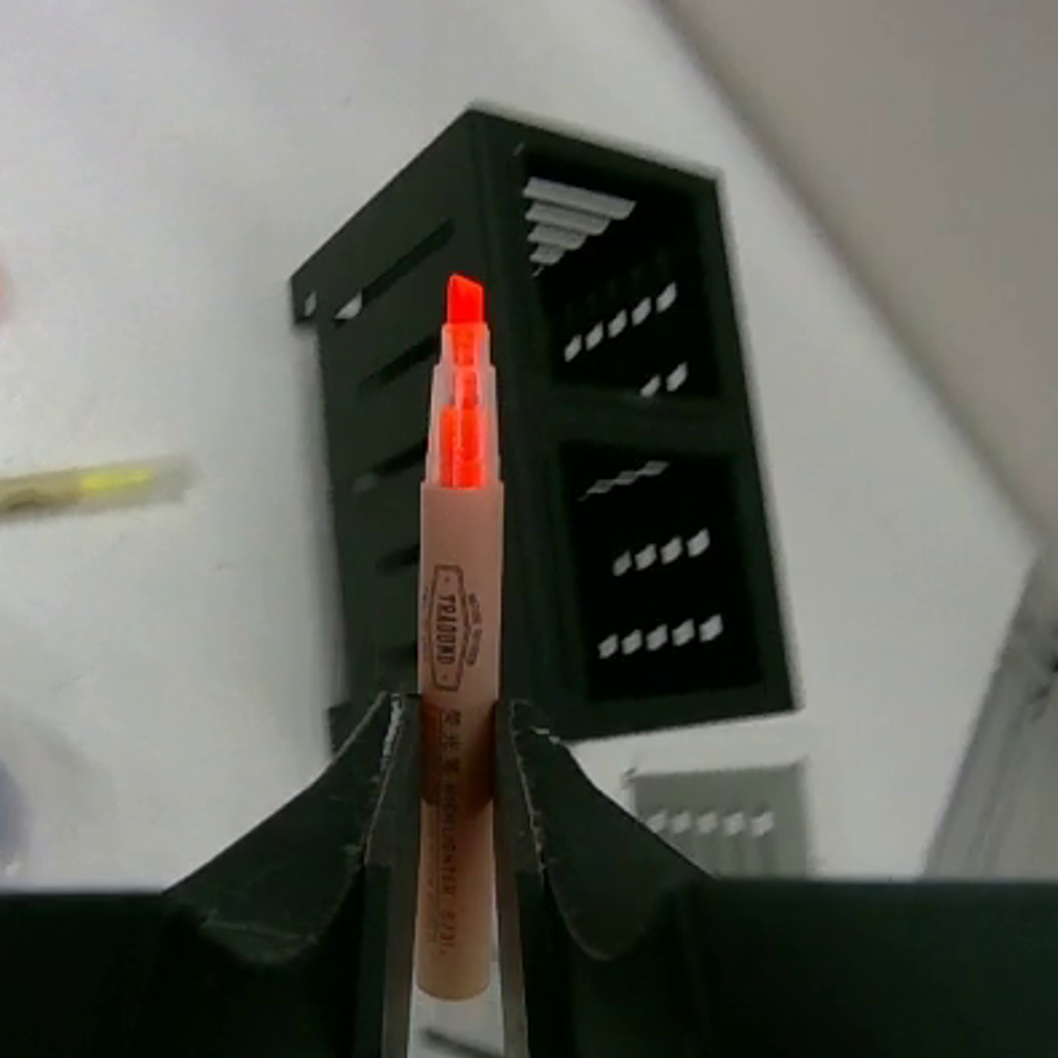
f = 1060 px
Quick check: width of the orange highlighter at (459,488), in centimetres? 1.1
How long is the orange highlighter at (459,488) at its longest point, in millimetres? 98
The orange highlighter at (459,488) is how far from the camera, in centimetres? 13.4
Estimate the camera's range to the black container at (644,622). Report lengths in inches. 14.8
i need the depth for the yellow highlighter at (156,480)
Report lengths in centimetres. 36.7
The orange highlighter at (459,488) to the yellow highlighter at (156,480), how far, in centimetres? 25.6
